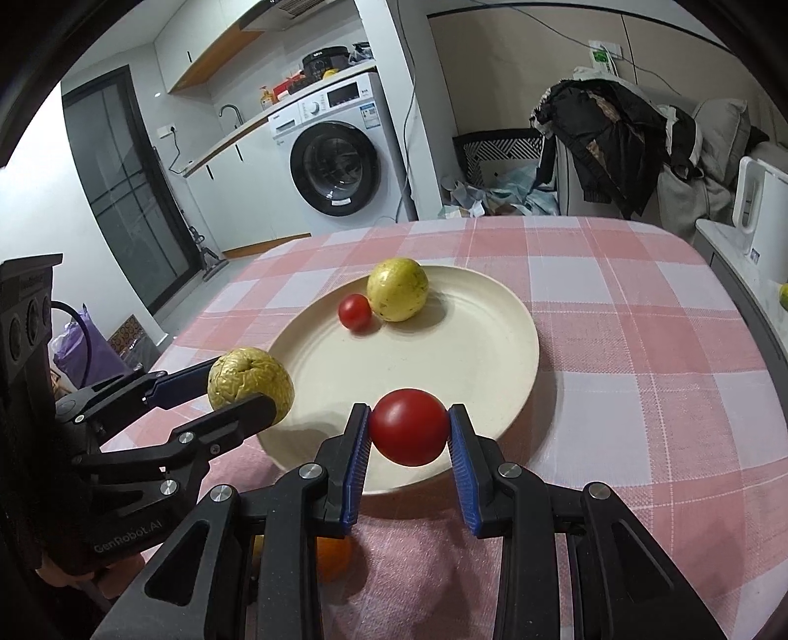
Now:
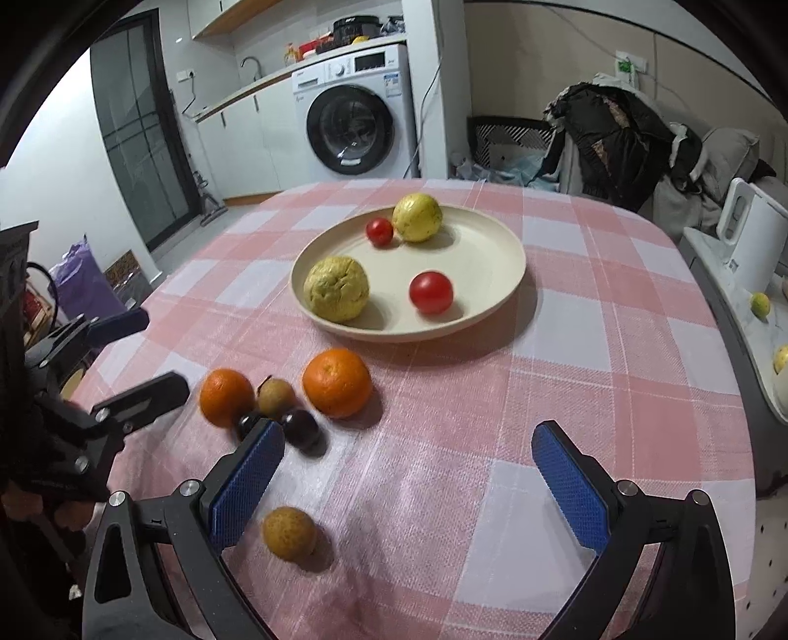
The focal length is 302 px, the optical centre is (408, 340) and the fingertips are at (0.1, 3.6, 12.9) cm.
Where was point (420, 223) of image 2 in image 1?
[400, 300]
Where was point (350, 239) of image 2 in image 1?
[323, 324]
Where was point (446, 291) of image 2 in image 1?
[432, 416]
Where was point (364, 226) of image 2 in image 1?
[337, 307]
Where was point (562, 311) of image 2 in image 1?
[589, 401]
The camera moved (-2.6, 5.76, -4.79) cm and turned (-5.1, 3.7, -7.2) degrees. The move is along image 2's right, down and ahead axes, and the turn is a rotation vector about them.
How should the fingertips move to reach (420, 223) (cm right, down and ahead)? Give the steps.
Match in image 1: (400, 300)
Lens distortion: too large to triangulate
Estimated depth ≈ 26.0 cm
Right of the camera ≈ 1.1 cm
Down from the camera ≈ -10.7 cm
Offset = (right, down, depth) − fingertips = (1.1, -10.7, 26.0) − (0.1, 3.6, 12.9) = (1.0, -14.3, 13.1) cm
Between the fingers? no
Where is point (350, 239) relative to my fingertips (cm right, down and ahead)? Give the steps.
Match in image 1: (323, 324)
Lens distortion: too large to triangulate
Estimated depth ≈ 29.7 cm
Right of the camera ≈ -6.0 cm
Down from the camera ≈ -10.5 cm
Offset = (right, down, depth) − fingertips = (-6.0, -10.5, 29.7) − (0.1, 3.6, 12.9) = (-6.1, -14.1, 16.8) cm
Between the fingers? no
